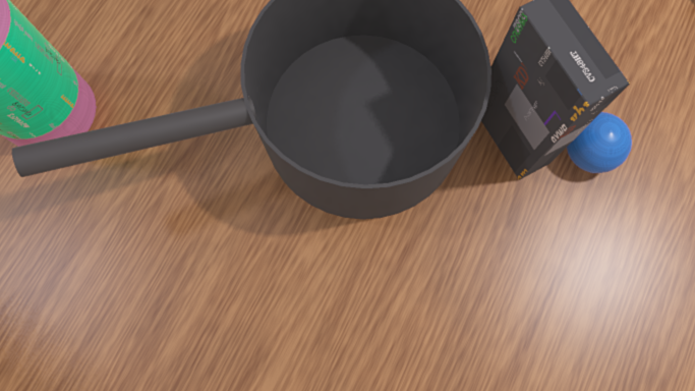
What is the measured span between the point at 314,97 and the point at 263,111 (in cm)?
5.7

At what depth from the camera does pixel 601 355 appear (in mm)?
532

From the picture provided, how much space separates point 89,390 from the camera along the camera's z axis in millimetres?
527

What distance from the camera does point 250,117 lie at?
1.538 ft

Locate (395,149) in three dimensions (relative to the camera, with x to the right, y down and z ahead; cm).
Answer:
(4.6, -4.5, 57.9)

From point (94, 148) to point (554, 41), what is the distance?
13.26 inches

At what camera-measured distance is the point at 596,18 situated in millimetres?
621

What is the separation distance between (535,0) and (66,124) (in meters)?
0.417

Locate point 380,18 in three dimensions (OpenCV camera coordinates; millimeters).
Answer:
(32, -171, 581)

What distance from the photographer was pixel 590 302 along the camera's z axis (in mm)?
544

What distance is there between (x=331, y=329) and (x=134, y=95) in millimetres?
298

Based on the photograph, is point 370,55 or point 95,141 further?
point 370,55

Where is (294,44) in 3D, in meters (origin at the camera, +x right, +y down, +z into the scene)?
(-0.051, -0.145, 0.578)

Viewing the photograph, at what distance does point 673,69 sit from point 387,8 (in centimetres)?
30.2

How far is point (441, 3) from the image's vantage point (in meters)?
0.516

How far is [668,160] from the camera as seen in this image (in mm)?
579

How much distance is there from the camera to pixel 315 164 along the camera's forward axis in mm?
575

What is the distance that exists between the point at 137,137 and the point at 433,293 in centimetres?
28.4

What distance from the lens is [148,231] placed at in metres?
0.563
